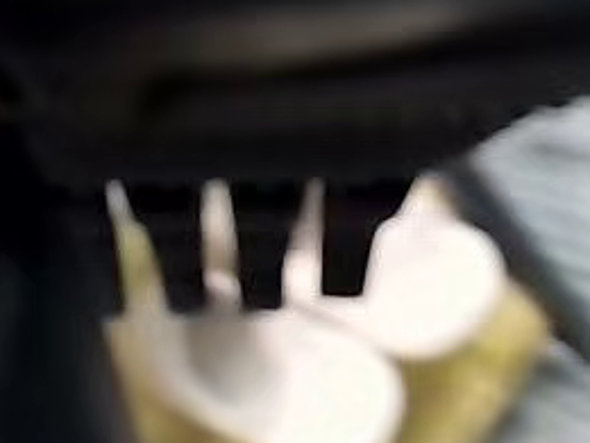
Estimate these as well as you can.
The surface at <51, 176> lies at roughly 6.6 cm from the camera.
In camera coordinates, the surface at <398, 201> has a depth of 11.4 cm.
The distance of the surface at <78, 223> from the surface at <398, 201> is about 5.3 cm.
From where the picture was taken, the surface at <282, 371> is about 41.1 cm away.
Comparing the surface at <255, 371> and the surface at <78, 223>, the more distant object is the surface at <255, 371>.
A straight line from the surface at <48, 137> to the surface at <282, 371> would be 36.5 cm long.
